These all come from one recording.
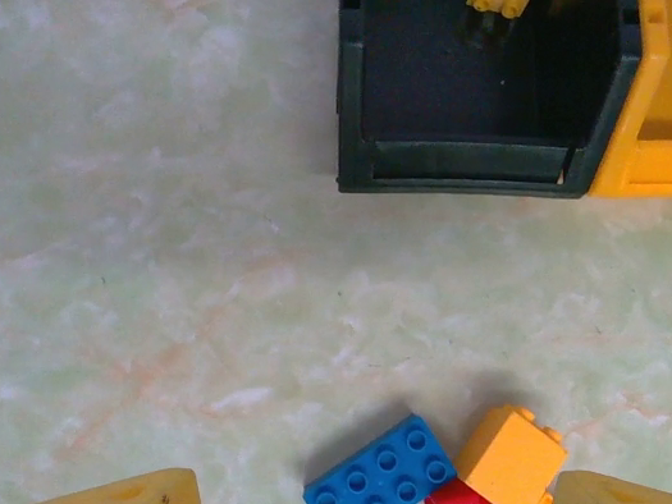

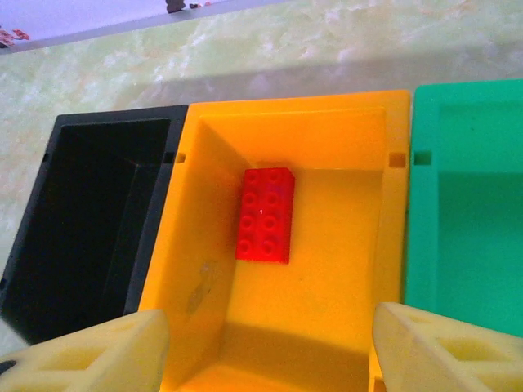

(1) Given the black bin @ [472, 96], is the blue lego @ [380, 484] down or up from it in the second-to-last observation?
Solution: down
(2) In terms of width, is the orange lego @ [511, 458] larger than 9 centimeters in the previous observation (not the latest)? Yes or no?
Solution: no
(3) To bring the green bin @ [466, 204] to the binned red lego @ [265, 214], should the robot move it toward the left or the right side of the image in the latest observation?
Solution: left
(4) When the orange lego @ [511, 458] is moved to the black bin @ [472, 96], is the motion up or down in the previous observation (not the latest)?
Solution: up
